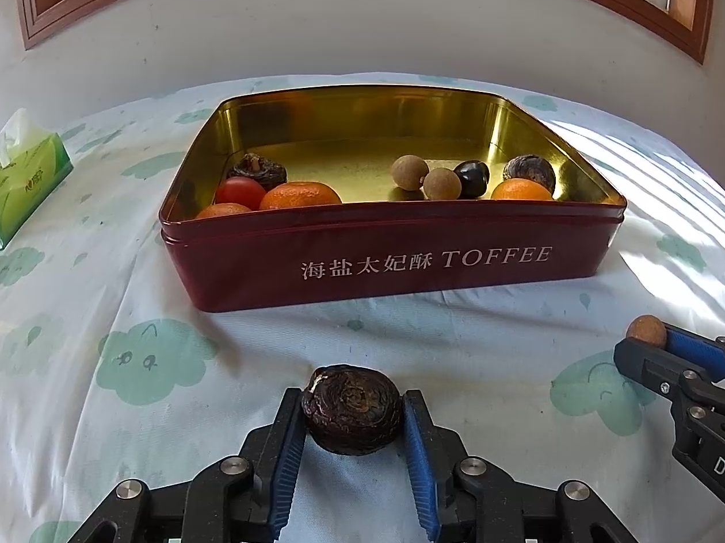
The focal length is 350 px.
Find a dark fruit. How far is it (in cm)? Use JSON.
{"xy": [351, 406], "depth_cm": 10.7}
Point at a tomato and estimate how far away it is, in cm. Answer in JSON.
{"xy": [242, 191], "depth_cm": 17.7}
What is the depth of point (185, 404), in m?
0.128
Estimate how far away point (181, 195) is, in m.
0.152
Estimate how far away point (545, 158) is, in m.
0.216
